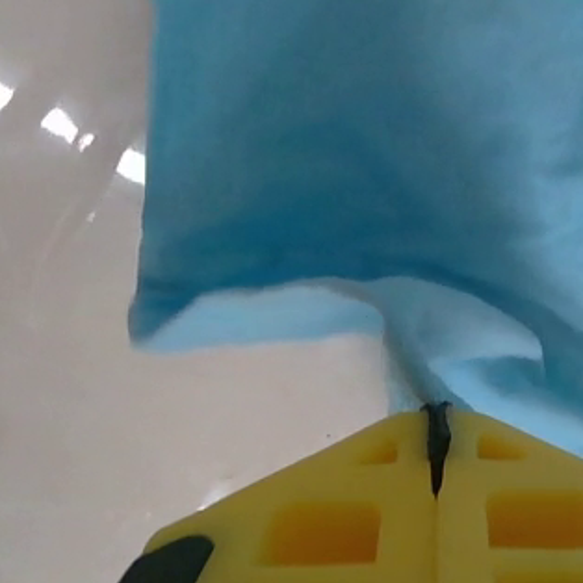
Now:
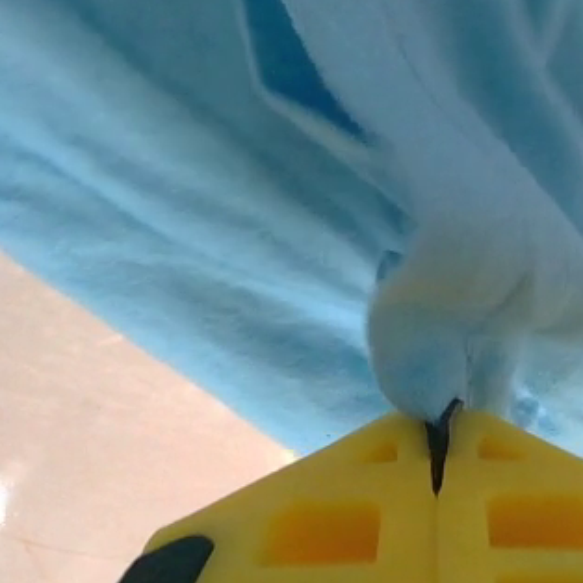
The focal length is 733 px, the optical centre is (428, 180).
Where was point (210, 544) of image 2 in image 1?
on the gripper
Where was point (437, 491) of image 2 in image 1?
on the gripper
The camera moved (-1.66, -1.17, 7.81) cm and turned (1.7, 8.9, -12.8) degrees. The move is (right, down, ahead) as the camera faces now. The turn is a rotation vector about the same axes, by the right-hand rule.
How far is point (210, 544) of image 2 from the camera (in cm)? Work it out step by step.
Same point in image 1: it moves with the camera, so can't triangulate
Estimated depth ≈ 6.2 cm
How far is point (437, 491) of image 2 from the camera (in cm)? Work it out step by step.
Same point in image 1: it moves with the camera, so can't triangulate
Estimated depth ≈ 7.1 cm
